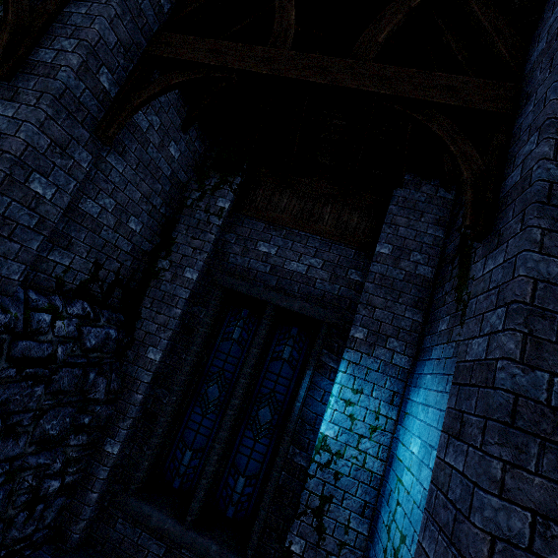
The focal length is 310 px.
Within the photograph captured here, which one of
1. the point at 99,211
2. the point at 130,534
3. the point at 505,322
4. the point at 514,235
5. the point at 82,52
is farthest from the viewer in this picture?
the point at 130,534

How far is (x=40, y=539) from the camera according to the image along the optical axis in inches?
179

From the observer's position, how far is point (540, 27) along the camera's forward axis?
3.10 meters

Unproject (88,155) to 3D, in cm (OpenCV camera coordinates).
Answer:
(-231, -151, 375)

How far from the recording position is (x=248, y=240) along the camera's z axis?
6.01 metres

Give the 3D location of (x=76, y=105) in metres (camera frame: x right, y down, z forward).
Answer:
(-2.25, -1.93, 3.41)

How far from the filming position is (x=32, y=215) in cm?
338

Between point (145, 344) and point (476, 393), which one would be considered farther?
point (145, 344)

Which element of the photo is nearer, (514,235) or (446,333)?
(514,235)

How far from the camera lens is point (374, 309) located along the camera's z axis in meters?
5.07

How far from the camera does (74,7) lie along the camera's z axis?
11.4ft

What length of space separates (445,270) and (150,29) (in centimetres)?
539

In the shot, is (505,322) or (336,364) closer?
(505,322)

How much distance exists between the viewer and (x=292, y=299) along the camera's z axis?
5.45 metres

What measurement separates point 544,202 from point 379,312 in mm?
3077

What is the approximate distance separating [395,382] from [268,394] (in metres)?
2.13

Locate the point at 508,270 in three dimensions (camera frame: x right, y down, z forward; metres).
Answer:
(1.64, -0.07, 2.25)

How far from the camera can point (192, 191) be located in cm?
615

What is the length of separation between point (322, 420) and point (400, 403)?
121 cm

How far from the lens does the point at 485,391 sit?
2071 mm

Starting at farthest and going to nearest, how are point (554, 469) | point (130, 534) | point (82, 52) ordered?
point (130, 534) → point (82, 52) → point (554, 469)

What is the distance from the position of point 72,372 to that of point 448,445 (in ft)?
15.2

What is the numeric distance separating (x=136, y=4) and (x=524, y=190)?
183 inches
